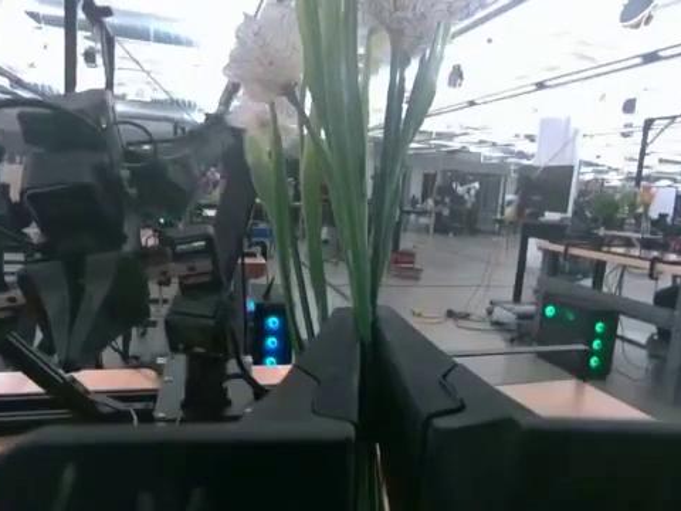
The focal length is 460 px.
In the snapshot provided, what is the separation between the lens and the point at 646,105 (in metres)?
4.07

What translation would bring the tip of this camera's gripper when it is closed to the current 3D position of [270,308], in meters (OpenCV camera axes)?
(-0.385, 0.267, 2.360)

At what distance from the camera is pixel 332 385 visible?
0.222ft

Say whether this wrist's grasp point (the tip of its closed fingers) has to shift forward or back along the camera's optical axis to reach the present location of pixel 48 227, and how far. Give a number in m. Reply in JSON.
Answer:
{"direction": "forward", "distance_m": 0.187}

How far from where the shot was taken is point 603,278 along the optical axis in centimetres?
366.2

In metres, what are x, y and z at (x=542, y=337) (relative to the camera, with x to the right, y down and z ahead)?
(1.521, 0.616, 3.541)

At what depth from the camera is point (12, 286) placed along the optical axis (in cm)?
30.3

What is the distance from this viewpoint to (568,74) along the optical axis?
4.26m

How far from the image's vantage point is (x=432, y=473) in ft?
0.20

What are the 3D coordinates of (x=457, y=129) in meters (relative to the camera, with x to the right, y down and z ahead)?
(1.149, -1.239, 4.608)

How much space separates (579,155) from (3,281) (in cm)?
485.0

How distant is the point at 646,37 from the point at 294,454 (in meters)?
5.00

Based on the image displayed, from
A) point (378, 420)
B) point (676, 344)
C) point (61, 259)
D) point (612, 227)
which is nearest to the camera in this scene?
point (378, 420)

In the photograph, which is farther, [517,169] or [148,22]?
[517,169]

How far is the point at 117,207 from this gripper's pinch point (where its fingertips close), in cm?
26.6

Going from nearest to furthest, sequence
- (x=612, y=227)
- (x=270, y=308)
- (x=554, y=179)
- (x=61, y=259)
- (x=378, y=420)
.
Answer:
(x=378, y=420) < (x=61, y=259) < (x=270, y=308) < (x=612, y=227) < (x=554, y=179)

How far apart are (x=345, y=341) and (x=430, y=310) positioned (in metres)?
3.93

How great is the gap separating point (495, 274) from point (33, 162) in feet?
14.76

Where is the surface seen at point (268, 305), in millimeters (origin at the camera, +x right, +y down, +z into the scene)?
(-390, 272, 2492)

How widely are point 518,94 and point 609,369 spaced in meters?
2.65

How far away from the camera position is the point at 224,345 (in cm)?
56.6

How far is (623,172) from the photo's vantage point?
4148 mm

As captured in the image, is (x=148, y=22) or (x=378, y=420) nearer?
(x=378, y=420)

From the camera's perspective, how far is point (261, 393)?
60.2 cm

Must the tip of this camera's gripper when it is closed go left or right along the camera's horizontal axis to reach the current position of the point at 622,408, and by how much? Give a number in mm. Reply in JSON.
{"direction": "right", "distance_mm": 231}

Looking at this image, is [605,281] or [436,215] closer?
[605,281]

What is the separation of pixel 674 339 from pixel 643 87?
235.1cm
